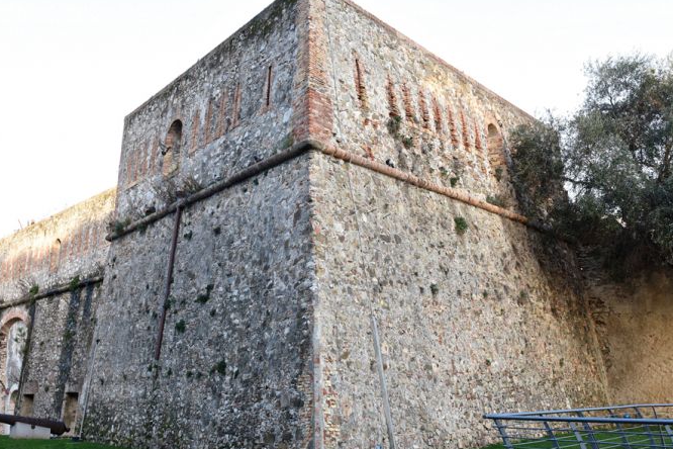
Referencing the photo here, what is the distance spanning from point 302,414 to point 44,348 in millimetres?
15298

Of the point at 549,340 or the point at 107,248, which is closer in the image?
the point at 549,340

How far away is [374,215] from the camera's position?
12539 mm

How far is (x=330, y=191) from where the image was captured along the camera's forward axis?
38.7 feet

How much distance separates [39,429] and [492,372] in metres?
12.1

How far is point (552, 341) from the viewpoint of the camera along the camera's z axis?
1622 cm

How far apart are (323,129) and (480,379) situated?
5.77 metres

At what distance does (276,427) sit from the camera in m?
10.3

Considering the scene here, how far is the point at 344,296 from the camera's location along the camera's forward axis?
1113 cm

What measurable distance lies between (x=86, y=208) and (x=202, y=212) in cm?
1053

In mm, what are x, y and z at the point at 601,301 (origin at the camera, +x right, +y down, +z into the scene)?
(7154, 2097, 18565)

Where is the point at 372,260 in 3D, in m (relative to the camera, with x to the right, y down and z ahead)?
(0.63, 0.64, 12.00)

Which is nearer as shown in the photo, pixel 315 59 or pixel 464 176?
pixel 315 59

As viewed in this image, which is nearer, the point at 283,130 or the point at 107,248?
the point at 283,130

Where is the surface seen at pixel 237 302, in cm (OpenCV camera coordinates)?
(-179, 142, 1223)

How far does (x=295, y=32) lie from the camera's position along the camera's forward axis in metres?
12.9

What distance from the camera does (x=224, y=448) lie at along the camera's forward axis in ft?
36.4

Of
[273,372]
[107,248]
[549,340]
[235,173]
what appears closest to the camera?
[273,372]

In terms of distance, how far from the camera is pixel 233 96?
1428 centimetres

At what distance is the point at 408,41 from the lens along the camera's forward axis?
1542cm

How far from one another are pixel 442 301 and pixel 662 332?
25.0ft

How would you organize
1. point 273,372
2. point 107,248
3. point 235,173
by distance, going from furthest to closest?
point 107,248
point 235,173
point 273,372

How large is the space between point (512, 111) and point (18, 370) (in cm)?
1844
